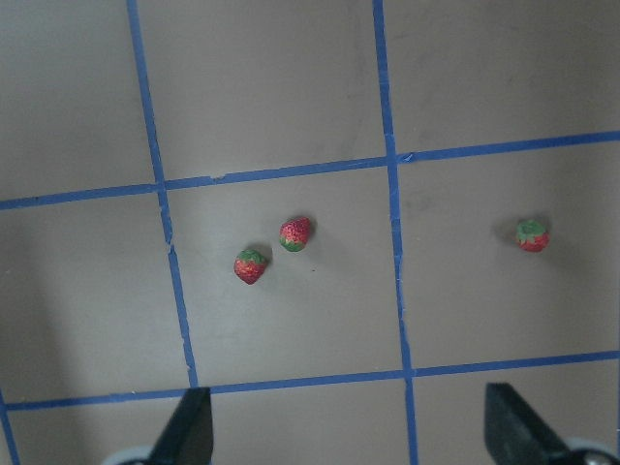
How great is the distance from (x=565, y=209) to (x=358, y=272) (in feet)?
0.733

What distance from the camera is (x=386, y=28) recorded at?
44.3 centimetres

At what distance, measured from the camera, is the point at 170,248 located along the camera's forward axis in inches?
19.18

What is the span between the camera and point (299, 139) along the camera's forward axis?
0.464 m

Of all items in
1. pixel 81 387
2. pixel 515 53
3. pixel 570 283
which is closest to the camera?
pixel 515 53

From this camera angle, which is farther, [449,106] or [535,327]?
[535,327]

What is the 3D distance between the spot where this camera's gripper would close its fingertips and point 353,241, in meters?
0.324

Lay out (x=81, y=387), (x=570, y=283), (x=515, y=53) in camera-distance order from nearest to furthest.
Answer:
(x=515, y=53) < (x=570, y=283) < (x=81, y=387)

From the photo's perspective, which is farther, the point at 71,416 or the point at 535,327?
the point at 71,416

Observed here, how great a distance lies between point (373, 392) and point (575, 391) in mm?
224

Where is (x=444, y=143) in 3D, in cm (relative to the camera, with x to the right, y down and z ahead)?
(13.5, -9.2, 45.9)

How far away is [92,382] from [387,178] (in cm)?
40.3

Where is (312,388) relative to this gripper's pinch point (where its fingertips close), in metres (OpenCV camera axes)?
(-0.011, 0.117, 0.348)

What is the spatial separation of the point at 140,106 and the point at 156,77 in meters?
0.033

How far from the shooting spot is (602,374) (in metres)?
0.492

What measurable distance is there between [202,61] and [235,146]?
0.296 ft

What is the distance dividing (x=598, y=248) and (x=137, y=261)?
0.492m

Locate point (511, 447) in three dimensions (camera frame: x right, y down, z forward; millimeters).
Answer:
(56, 60, 126)

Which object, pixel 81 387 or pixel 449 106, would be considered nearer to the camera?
pixel 449 106

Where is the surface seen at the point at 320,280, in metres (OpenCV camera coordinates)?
(0.009, 0.050, 0.488)

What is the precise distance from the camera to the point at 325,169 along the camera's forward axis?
468mm

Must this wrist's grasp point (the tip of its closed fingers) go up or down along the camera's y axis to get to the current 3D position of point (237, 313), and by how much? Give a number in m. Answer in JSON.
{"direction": "down", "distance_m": 0.030}

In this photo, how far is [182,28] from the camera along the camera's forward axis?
44.9 cm

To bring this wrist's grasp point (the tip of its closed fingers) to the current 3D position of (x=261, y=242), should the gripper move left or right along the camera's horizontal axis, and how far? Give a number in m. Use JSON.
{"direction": "left", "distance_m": 0.066}

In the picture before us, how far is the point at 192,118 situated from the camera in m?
0.464

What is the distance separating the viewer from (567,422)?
503 millimetres

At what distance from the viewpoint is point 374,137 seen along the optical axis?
460 mm
